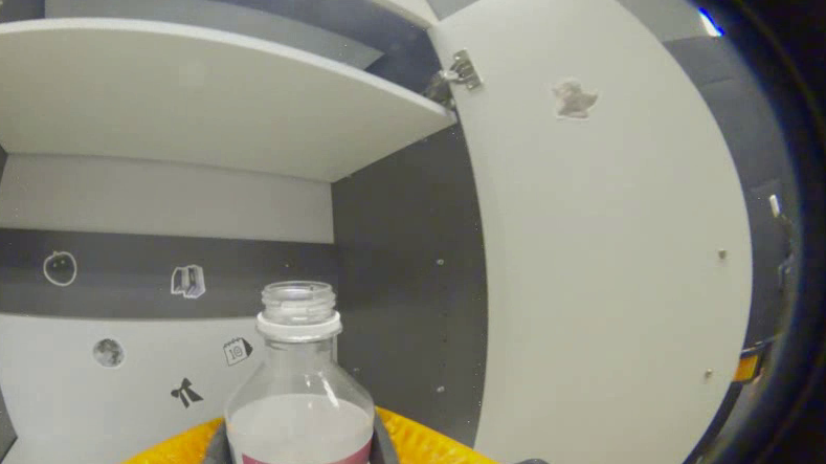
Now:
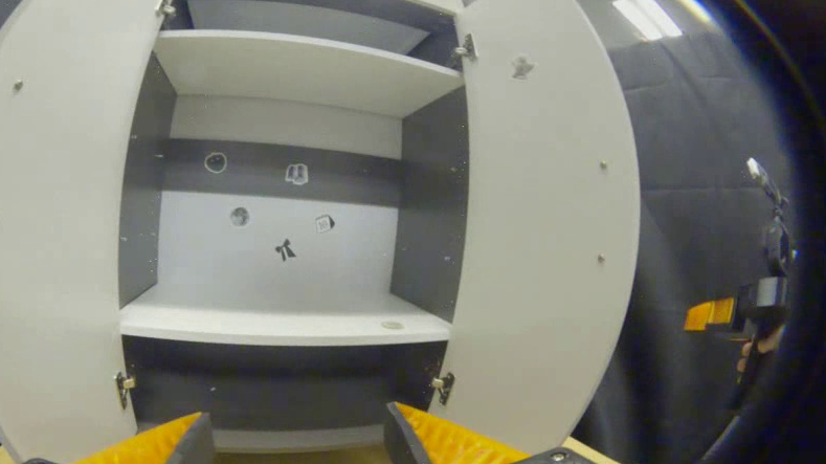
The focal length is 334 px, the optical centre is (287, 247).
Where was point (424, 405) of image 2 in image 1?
out of view
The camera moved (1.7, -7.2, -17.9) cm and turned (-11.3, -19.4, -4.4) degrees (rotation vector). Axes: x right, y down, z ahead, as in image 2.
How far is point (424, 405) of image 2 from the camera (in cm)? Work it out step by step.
Same point in image 1: out of view, so can't triangulate
Estimated depth ≈ 48.8 cm
